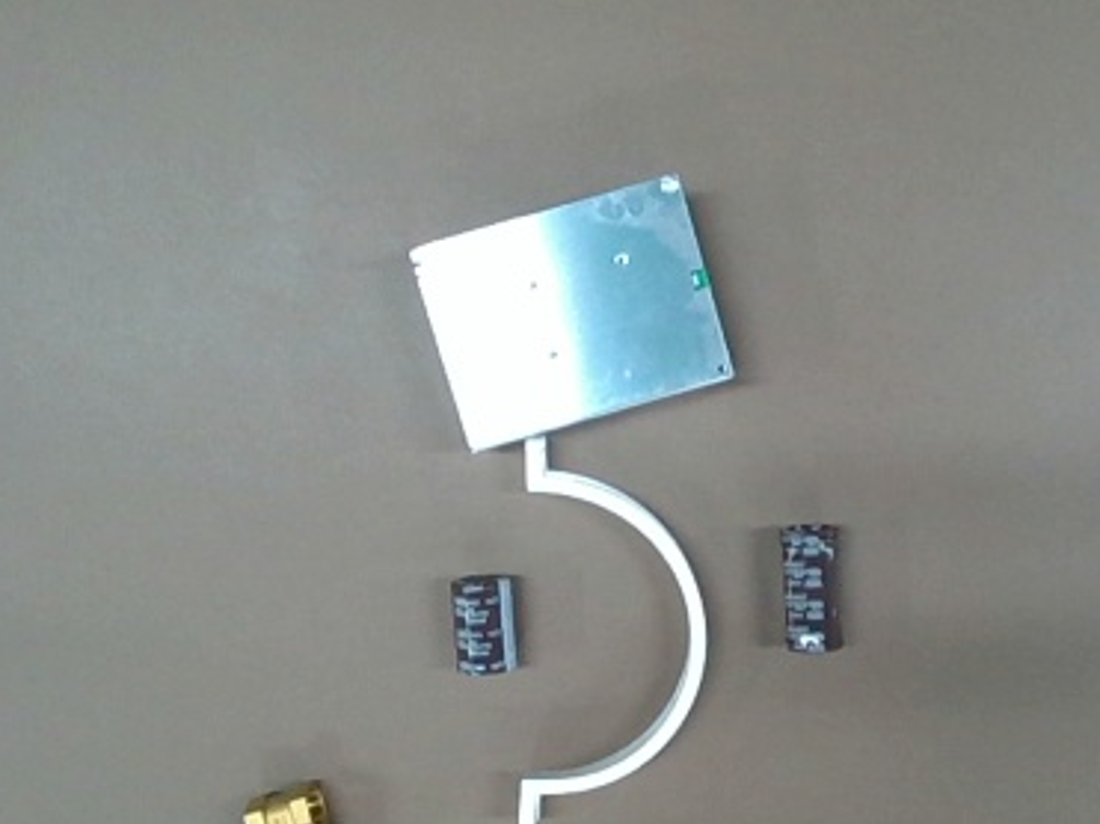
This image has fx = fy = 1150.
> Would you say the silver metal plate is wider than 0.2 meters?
no
